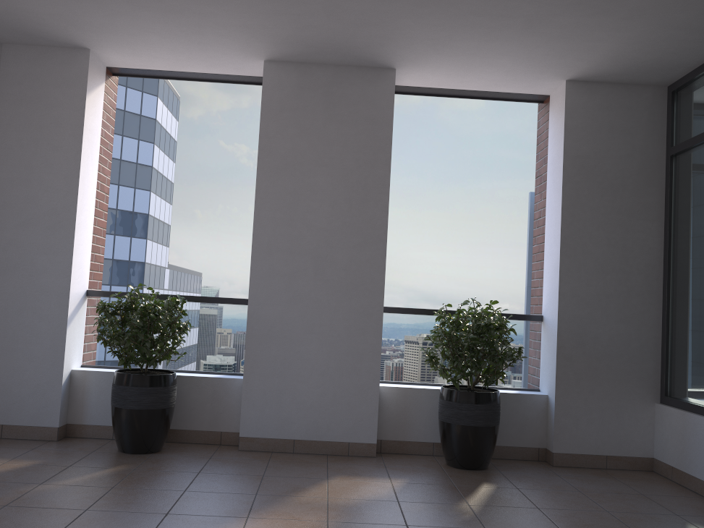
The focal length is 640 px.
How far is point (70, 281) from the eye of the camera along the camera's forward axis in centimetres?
467

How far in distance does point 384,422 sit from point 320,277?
3.94ft

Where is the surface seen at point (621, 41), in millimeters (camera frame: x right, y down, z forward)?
(1750, -1447, 4198)

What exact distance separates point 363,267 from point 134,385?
1.81 m

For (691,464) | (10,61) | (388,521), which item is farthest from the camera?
(10,61)

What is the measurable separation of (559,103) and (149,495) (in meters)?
4.01

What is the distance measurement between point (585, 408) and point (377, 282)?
1.80m

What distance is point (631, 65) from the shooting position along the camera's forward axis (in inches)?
180

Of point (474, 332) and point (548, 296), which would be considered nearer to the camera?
point (474, 332)

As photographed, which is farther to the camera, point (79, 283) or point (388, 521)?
point (79, 283)

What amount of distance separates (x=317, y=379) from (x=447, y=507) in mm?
1460

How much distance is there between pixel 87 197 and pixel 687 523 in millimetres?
4535

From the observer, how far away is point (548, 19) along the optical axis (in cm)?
394

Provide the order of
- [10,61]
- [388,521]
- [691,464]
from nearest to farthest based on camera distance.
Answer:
[388,521] < [691,464] < [10,61]

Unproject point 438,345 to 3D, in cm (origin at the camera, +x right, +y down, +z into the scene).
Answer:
(61, 58, 456)

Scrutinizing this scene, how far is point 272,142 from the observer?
480 cm

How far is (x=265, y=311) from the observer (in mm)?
4714

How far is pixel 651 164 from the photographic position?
16.1 feet

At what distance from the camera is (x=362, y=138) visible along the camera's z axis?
483 centimetres

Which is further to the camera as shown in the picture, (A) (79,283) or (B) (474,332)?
(A) (79,283)

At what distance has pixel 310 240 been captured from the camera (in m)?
4.76

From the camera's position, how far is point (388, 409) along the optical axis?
4846mm

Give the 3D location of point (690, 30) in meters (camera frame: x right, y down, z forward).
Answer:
(2.09, -1.44, 3.98)
